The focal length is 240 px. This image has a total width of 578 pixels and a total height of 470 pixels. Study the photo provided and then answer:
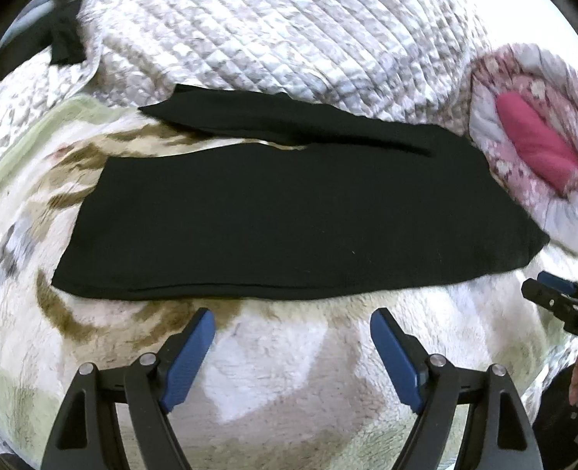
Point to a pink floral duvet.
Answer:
(534, 135)

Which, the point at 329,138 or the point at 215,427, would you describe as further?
the point at 329,138

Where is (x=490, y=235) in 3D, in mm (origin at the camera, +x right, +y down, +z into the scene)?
(215, -3, 185)

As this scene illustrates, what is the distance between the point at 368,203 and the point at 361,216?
0.75 inches

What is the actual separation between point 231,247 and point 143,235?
0.07 m

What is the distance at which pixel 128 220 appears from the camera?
15.0 cm

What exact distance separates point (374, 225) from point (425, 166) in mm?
159

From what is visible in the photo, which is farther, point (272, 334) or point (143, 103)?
point (143, 103)

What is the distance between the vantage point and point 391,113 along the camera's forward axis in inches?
16.58

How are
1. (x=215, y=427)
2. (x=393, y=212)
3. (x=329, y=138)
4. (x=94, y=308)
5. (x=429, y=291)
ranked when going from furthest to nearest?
1. (x=329, y=138)
2. (x=393, y=212)
3. (x=429, y=291)
4. (x=94, y=308)
5. (x=215, y=427)

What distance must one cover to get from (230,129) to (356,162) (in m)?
0.15

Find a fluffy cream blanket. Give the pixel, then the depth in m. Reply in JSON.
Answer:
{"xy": [294, 367], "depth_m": 0.107}

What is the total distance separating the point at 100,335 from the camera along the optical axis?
99mm

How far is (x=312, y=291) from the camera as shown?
0.438 ft

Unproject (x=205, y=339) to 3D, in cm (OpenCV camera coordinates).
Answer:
(-3.8, 4.7, 9.7)

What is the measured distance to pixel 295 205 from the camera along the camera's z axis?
176 millimetres

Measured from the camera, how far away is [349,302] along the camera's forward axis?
0.444ft

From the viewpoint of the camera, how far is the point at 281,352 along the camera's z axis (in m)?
0.11

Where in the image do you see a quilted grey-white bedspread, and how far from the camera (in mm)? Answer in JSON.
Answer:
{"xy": [275, 46], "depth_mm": 323}

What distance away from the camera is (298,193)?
187 millimetres
